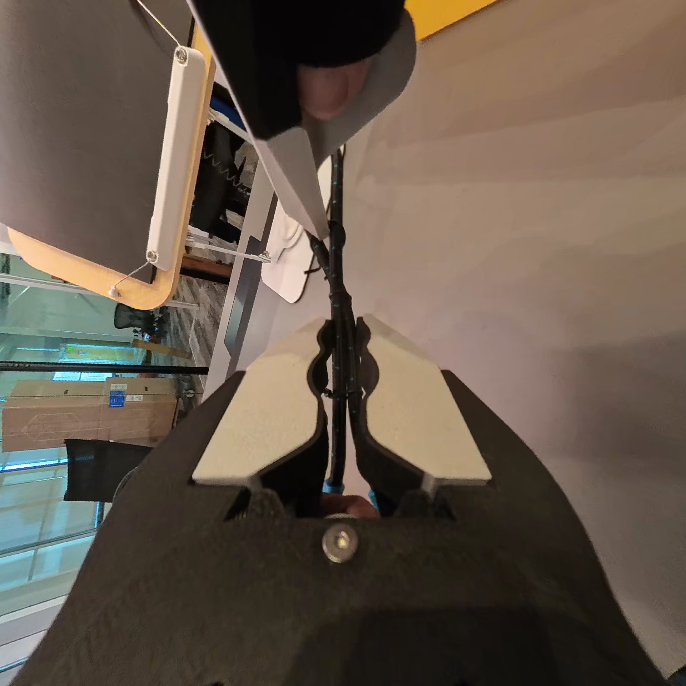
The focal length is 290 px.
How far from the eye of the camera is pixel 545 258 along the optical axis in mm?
177

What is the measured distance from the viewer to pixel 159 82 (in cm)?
28.8

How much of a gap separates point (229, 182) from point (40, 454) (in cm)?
573.9

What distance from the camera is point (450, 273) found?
0.228m

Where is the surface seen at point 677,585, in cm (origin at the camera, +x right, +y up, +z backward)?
(14.6, -10.6, -12.6)

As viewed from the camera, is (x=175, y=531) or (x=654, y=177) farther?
(x=654, y=177)

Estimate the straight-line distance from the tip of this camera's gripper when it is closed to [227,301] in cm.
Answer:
62.3

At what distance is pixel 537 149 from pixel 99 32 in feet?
1.397

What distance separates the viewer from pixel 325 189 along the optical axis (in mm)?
380

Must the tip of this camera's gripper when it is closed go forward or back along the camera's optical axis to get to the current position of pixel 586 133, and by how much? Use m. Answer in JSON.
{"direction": "forward", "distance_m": 0.023}

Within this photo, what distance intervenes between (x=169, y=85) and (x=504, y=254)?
35.6cm

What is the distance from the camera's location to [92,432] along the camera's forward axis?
319.3 cm

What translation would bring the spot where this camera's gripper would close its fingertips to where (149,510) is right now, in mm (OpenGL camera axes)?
(-39, -44, 85)

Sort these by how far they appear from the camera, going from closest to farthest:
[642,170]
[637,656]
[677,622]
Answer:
[637,656] < [677,622] < [642,170]

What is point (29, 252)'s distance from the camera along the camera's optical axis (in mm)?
368

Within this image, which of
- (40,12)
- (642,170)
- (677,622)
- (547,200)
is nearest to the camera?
(677,622)

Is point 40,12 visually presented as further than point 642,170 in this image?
Yes

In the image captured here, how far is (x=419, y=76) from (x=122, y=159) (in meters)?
0.319

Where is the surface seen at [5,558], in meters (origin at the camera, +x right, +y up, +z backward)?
(-4.316, -2.766, -3.685)

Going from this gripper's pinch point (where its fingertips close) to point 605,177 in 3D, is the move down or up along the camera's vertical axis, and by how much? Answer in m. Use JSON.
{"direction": "up", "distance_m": 0.080}

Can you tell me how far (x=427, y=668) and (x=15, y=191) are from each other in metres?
0.567

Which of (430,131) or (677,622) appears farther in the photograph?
(430,131)

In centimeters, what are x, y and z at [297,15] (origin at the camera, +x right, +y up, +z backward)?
(-1.0, 7.3, -6.4)

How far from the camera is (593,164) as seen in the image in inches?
6.39

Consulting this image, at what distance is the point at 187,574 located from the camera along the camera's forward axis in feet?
0.149

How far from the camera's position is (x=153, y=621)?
0.134ft
